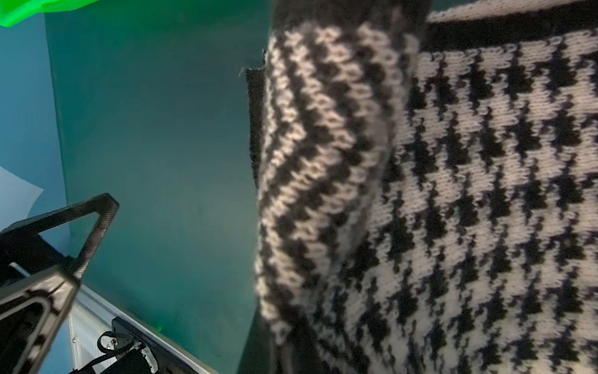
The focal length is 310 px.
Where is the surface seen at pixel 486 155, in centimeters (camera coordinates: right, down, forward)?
(8.2, -1.4, 14.5)

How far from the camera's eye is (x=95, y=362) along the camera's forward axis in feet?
1.43

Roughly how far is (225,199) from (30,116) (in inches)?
19.22

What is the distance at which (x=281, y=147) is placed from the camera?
6.8 centimetres

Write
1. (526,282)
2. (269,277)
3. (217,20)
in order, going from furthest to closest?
(217,20)
(526,282)
(269,277)

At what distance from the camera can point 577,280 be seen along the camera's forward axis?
0.15 metres

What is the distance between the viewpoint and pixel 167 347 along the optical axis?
0.46 meters

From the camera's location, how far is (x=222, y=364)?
0.40 metres

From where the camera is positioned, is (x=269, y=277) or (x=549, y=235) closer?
(x=269, y=277)

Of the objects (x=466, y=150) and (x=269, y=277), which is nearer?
(x=269, y=277)

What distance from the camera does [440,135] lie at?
0.14 metres

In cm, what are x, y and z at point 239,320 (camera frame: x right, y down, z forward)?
(-7.0, 13.7, 36.6)

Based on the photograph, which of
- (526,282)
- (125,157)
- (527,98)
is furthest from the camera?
(125,157)

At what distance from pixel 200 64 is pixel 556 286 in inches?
12.66

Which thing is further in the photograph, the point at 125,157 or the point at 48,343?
the point at 125,157

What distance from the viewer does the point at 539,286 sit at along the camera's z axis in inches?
6.35

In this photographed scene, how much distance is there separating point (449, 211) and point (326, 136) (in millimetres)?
100

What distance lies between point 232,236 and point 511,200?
0.26 metres

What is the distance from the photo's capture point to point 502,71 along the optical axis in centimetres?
13.8

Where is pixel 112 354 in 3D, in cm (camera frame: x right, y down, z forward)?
(-26.4, 21.6, 44.4)

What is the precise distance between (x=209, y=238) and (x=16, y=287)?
21.9 centimetres

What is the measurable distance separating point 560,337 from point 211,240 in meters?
0.30

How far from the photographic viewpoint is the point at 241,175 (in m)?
0.32
